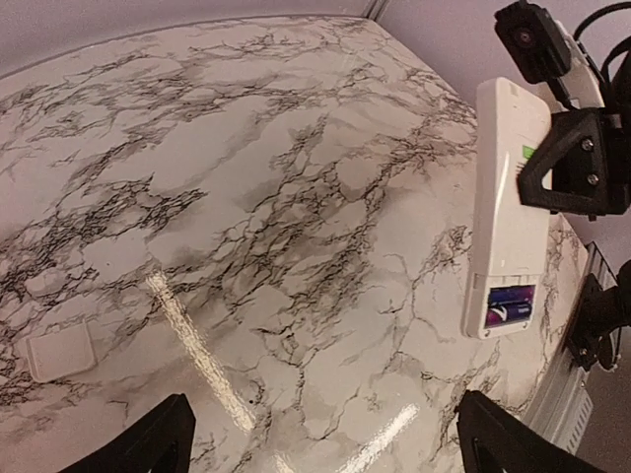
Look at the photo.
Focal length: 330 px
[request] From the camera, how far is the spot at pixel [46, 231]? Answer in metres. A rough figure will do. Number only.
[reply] 0.22
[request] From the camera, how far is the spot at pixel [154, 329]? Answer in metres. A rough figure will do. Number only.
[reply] 0.22
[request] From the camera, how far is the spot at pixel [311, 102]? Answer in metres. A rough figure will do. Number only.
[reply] 0.41
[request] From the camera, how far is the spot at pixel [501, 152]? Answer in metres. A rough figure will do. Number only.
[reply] 0.14
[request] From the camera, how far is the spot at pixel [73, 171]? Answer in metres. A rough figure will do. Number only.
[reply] 0.25
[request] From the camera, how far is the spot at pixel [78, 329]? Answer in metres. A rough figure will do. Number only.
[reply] 0.20
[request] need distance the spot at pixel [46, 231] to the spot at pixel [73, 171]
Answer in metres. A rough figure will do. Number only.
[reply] 0.07
